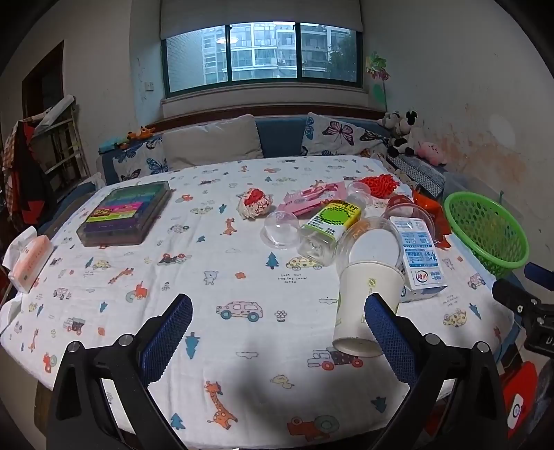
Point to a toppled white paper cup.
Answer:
(360, 304)

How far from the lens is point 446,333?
17.9cm

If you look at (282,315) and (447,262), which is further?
(447,262)

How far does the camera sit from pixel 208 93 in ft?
5.207

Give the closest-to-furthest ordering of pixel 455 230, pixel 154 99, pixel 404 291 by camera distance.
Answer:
pixel 404 291 → pixel 455 230 → pixel 154 99

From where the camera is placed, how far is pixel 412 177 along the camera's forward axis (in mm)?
1080

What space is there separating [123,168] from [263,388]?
1.529 m

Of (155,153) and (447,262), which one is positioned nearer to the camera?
(447,262)

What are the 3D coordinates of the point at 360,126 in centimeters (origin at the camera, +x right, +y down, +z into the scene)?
(58.7, -76.7, 127.0)

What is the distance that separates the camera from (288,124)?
1230mm

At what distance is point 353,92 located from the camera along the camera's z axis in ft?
5.540

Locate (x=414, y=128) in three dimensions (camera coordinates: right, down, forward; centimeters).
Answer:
(92.1, -71.0, 106.5)

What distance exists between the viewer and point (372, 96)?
1.599m

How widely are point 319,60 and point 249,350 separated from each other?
237.4 cm

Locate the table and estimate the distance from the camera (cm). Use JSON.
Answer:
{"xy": [242, 380], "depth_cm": 16.9}

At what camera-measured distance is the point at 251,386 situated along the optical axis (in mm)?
164

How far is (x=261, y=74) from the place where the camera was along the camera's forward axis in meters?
1.657

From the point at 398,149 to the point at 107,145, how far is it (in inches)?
83.12

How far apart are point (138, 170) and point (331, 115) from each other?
1467 mm
